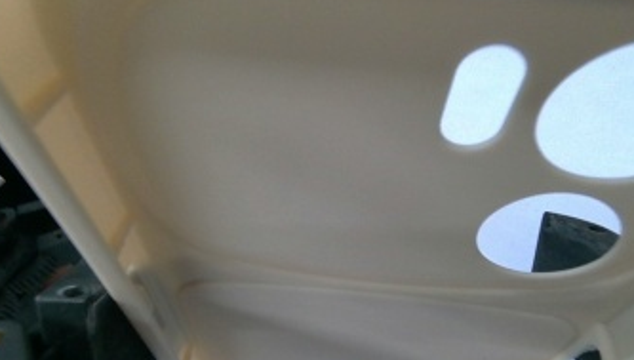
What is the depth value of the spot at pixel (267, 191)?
67 mm
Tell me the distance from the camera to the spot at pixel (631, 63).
248 mm
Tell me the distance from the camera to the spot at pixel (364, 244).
71 mm
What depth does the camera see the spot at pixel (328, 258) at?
73 mm
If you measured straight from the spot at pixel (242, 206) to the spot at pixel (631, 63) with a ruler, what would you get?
278 mm
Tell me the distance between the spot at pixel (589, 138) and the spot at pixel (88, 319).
253 mm
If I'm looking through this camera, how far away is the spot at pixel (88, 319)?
62 mm
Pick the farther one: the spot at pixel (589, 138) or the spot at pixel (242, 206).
the spot at pixel (589, 138)
